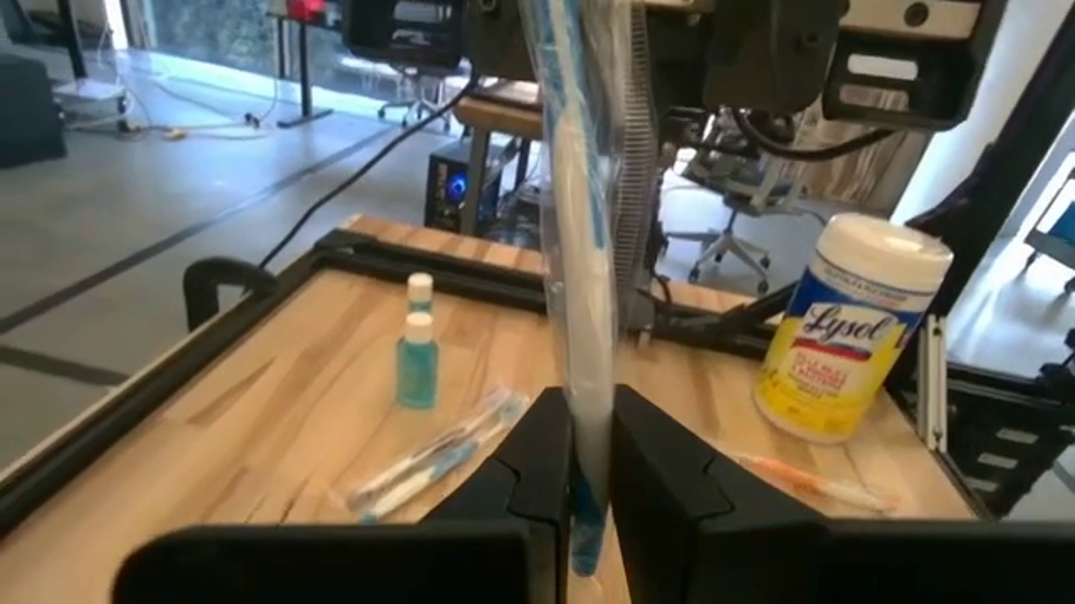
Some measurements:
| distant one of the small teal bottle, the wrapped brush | the small teal bottle |
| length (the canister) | 9 inches |
